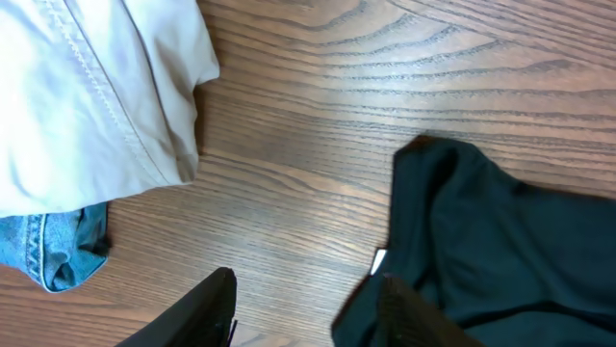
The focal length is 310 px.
Query: how far forward must the claw go to be level with the white neck label seen at column 379, row 260
Use mm. Roughly is fine. Answer in a sentence.
Result: In the pointing direction, the distance still to close between the jaws and the white neck label seen at column 379, row 260 is 130 mm.
Query: To center the gripper on the white neck label seen at column 379, row 260, go left or right? Answer in a sentence.
Result: The lateral correction needed for the white neck label seen at column 379, row 260 is to the right.
